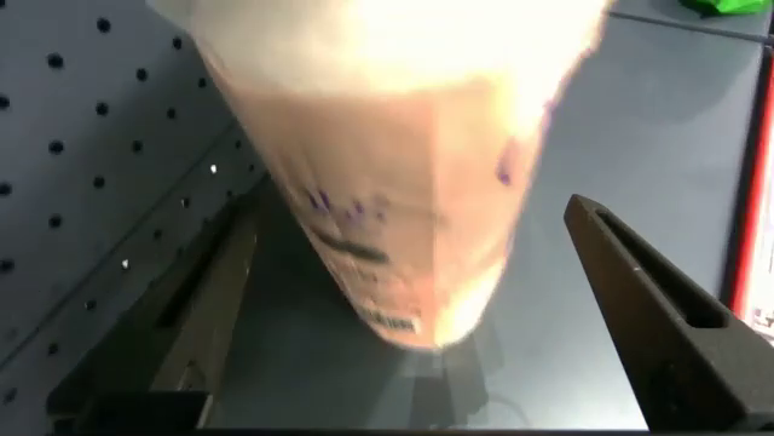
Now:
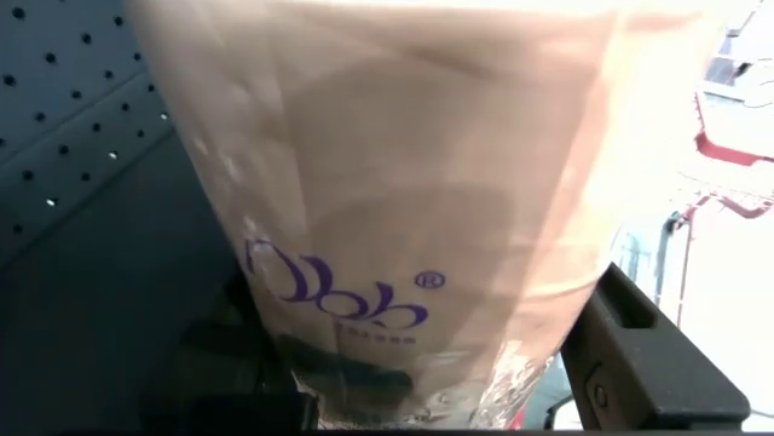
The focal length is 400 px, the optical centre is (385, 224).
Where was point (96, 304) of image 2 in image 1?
[231, 372]
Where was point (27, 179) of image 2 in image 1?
[152, 234]
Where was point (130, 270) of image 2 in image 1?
[259, 332]
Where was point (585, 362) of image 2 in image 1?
on the gripper
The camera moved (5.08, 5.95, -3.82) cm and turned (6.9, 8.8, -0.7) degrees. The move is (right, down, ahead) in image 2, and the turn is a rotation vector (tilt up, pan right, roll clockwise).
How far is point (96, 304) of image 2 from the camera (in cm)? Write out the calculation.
Match in image 1: (231, 372)
Lens distortion: small
With the camera's turn undone = (231, 372) rotated by (-6.9, -8.8, 0.7) degrees = (141, 442)
Parallax in y = 442 - 304 = 138 px
Pixels from centre = 442 - 224 = 218 px
Depth = (focal length × move down - pixels from centre × move ahead) / parallax = (400 × 5.95 - 218 × (-3.82)) / 138 = (2380 - (-832.76)) / 138 = 3212.76 / 138 = 23.3 cm
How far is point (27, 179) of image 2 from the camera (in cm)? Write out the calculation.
Match in image 1: (152, 234)
Lens distortion: small
With the camera's turn undone = (152, 234) rotated by (-6.9, -8.8, 0.7) degrees = (57, 283)
Parallax in y = 283 - 179 = 104 px
Pixels from centre = 283 - 224 = 59 px
Depth = (focal length × move down - pixels from centre × move ahead) / parallax = (400 × 5.95 - 59 × (-3.82)) / 104 = (2380 - (-225.38)) / 104 = 2605.38 / 104 = 25.1 cm
